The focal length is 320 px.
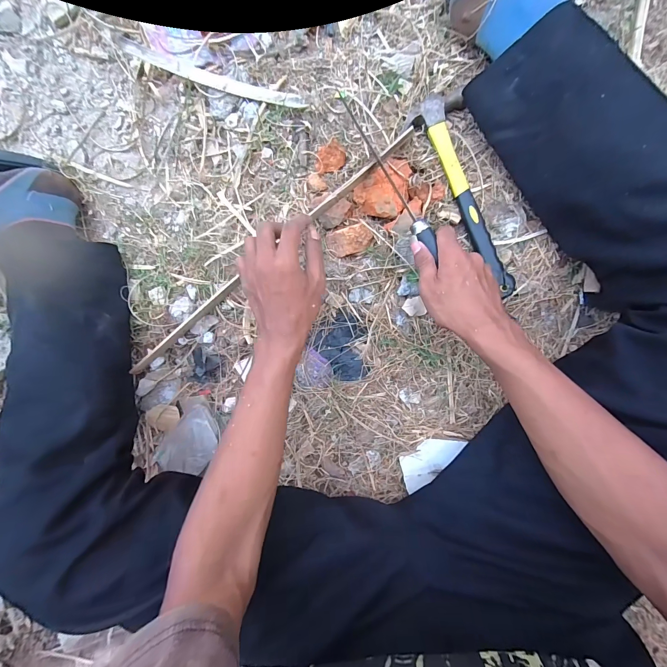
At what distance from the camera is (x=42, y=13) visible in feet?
1.58

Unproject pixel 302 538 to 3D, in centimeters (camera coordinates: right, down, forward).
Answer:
(-3.5, 23.1, 36.1)

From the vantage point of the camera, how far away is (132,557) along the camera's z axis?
32.0 cm

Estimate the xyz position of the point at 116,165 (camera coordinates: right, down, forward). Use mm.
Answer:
(-325, -252, 479)

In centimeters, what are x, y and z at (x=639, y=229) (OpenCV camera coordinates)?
(28.0, -9.5, 29.3)

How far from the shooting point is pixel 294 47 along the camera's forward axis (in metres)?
0.45

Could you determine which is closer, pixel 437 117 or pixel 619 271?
pixel 619 271

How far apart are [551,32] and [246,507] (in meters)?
0.56

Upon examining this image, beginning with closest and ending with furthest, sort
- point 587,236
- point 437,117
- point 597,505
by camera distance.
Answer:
point 597,505 < point 587,236 < point 437,117

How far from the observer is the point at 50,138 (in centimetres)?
48.7

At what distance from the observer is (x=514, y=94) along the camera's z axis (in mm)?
353

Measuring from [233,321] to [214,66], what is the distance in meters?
0.37

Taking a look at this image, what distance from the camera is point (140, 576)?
32.1 centimetres

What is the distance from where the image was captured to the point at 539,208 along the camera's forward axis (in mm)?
373

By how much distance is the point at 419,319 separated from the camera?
42.4 centimetres

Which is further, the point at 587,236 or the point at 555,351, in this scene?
the point at 555,351

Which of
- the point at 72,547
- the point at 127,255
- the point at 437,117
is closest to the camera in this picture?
the point at 72,547

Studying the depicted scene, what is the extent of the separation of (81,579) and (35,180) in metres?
0.48

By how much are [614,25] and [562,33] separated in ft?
0.43

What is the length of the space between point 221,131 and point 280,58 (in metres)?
0.13

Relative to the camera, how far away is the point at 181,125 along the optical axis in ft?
1.53

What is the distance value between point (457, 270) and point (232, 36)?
1.523ft

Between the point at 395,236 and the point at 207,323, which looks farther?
the point at 207,323
